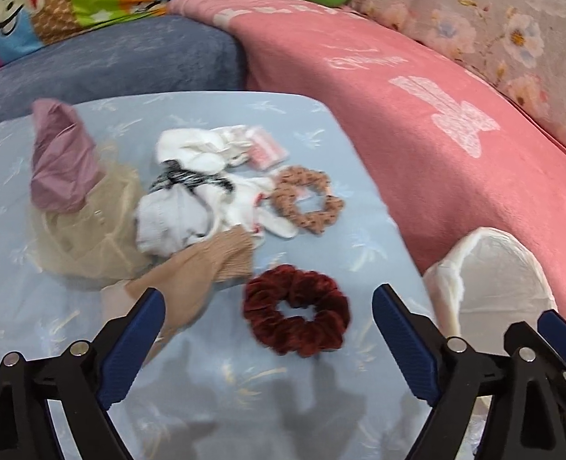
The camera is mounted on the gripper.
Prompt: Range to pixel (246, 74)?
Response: 26.5in

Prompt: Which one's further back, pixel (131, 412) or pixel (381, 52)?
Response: pixel (381, 52)

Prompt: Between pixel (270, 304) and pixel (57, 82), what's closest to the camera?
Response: pixel (270, 304)

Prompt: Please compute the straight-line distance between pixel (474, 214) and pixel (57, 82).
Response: 31.2in

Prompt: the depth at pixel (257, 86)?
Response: 24.7in

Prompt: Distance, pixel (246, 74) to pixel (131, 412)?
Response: 30.1in

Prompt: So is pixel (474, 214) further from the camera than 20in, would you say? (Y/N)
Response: N

